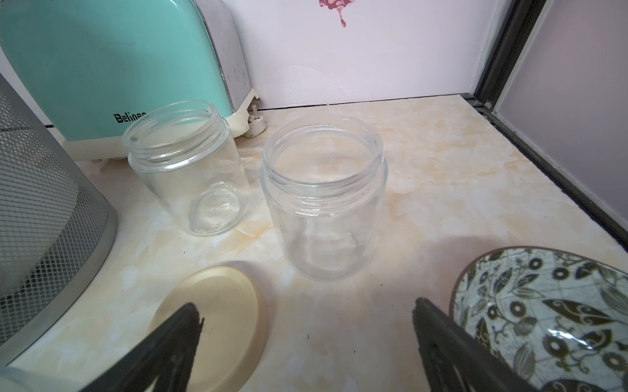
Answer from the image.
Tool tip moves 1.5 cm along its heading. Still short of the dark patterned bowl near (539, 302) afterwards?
Yep.
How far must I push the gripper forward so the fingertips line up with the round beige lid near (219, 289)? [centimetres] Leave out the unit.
6.0
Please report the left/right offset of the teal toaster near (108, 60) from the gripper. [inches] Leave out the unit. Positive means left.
+9.5
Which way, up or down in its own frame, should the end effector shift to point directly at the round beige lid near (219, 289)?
down
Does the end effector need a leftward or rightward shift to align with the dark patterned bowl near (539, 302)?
right
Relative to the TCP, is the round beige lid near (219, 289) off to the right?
Nope.
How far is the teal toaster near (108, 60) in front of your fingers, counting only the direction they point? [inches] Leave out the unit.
9.3
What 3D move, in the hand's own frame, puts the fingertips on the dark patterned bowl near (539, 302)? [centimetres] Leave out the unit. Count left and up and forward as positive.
-14.4, -3.3, +3.1
